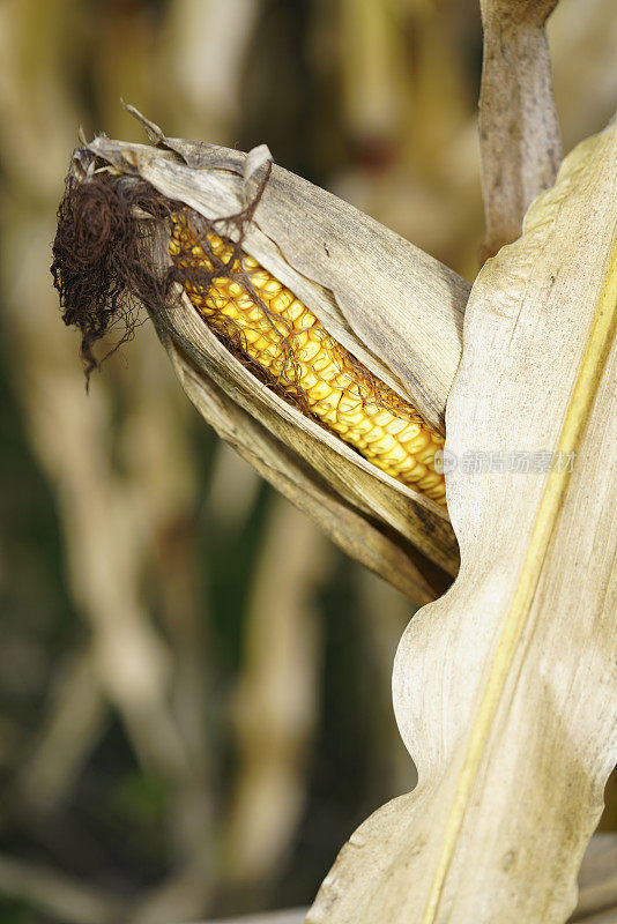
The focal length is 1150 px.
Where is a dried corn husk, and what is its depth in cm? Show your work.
Pixel: (350, 307)
Endpoints: (142, 120), (444, 588)
Size in the image = √((444 - 142)² + (588 - 120)²) = 557 px
Physical size ≈ 21.0 cm
Distance from the camera = focal length × physical size / size in the image = 1150 × 21.0 / 557 = 43.4 cm
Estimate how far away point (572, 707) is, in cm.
40.3
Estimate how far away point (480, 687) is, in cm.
40.8
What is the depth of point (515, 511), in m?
0.42
